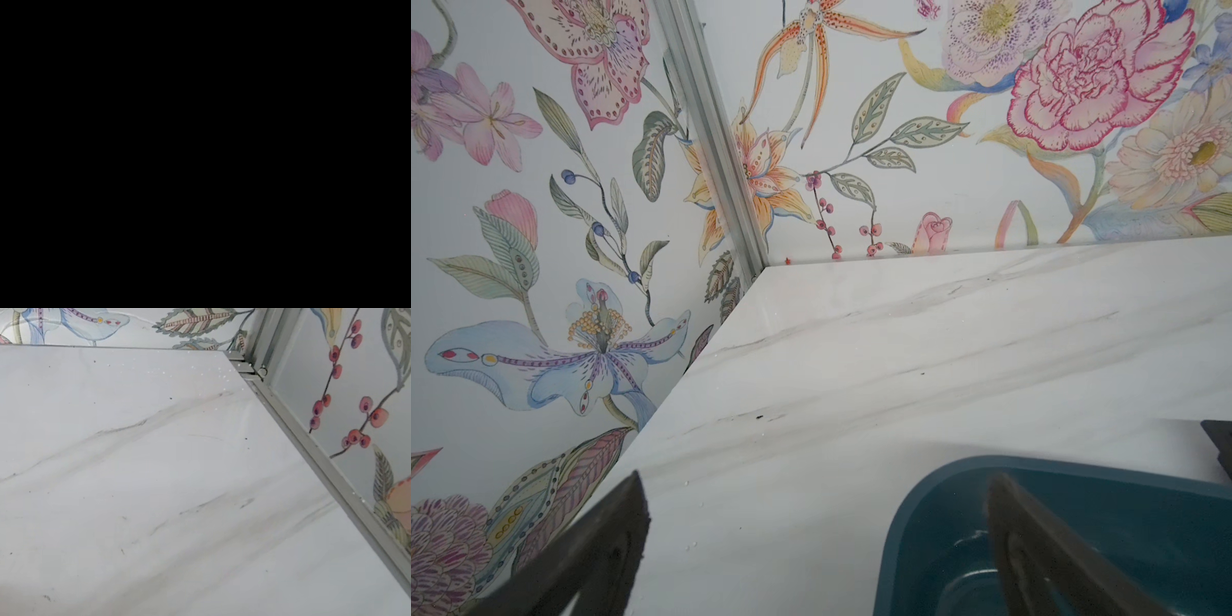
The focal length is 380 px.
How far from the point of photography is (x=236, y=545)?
264 mm

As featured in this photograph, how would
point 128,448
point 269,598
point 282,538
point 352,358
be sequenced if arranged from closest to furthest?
1. point 269,598
2. point 282,538
3. point 128,448
4. point 352,358

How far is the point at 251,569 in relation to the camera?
254mm

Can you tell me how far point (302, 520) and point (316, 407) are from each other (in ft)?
0.656

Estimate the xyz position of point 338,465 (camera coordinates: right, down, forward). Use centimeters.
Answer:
(12.3, 0.3, 44.2)

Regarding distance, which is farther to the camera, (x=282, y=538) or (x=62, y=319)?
(x=62, y=319)

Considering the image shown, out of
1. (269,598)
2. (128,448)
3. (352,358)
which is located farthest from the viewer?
(352,358)

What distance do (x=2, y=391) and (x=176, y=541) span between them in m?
0.207

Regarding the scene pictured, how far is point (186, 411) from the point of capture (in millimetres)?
364

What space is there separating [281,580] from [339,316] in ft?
0.960

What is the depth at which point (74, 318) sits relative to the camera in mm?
440

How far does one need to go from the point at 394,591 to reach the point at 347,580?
0.027 meters

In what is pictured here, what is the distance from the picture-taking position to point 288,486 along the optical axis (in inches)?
12.79

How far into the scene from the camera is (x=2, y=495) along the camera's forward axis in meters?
0.229

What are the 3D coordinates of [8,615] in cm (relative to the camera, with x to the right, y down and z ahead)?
(-10.1, 7.6, 17.7)

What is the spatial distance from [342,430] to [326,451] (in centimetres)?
2.7

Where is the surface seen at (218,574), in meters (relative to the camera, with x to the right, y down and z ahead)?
(0.005, 0.063, 0.242)

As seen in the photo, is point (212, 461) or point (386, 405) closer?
point (212, 461)

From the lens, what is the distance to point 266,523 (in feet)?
0.940

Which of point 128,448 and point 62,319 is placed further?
point 62,319

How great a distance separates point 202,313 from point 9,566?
394 mm

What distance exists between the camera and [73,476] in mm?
262

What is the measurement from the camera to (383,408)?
400mm
